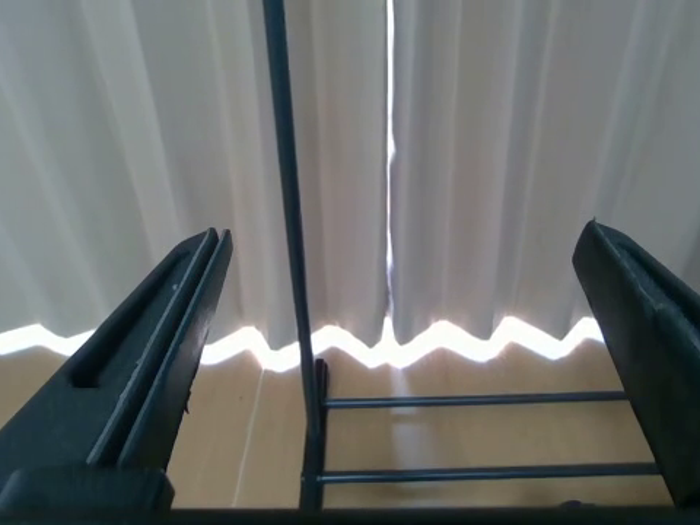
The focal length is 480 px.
Can you tell how far the spot at (535, 378) is from the camera (cm)? Digits only.
102.1
Can you tell how far the spot at (441, 66) is from the camera (cm)? Digits only.
78.8
Can you tell how far the spot at (619, 175) is from the camera (cm)? Digits only.
88.0
Can you tell how far the spot at (350, 474) is from the camera (cm)? Digits only.
85.2
Can you tell how far the spot at (530, 219) is from the camera (cm)? Digits only.
93.5
